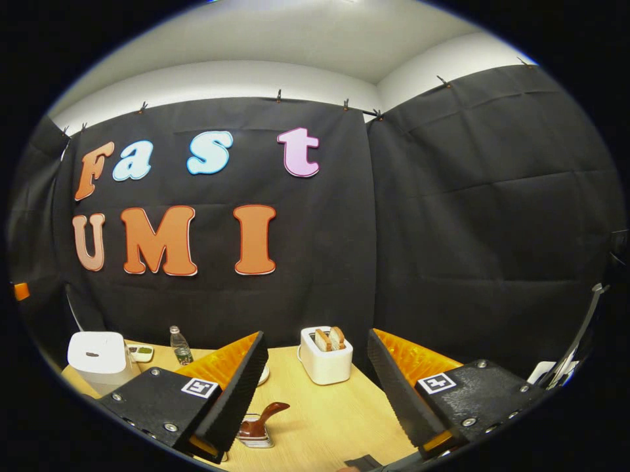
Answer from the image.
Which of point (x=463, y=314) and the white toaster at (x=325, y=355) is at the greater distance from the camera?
point (x=463, y=314)
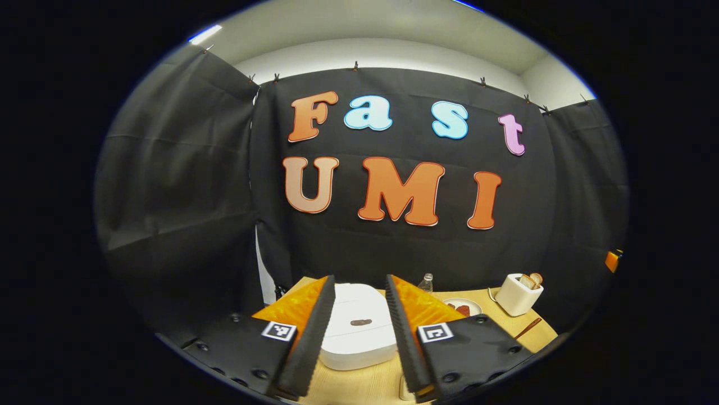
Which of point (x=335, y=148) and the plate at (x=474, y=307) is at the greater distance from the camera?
point (x=335, y=148)
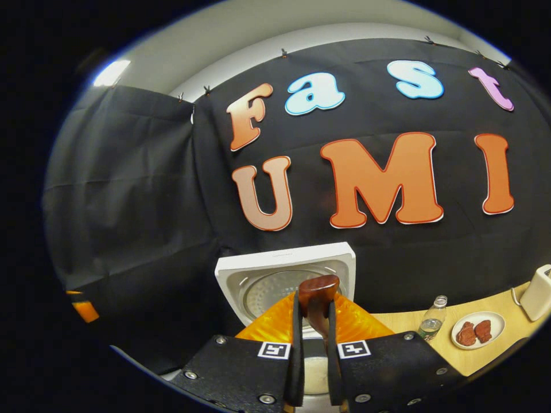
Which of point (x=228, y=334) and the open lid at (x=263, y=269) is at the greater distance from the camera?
point (x=228, y=334)
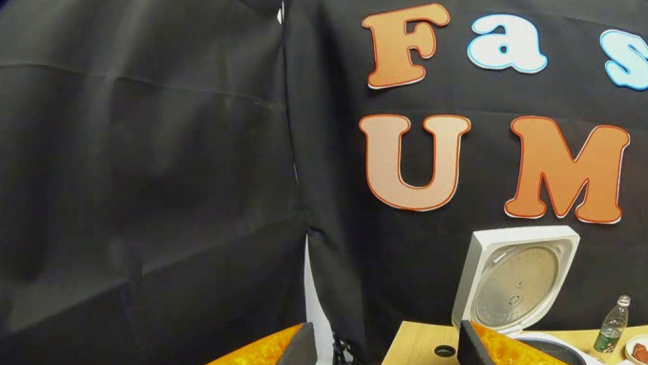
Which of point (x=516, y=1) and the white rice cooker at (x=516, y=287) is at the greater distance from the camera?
point (x=516, y=1)
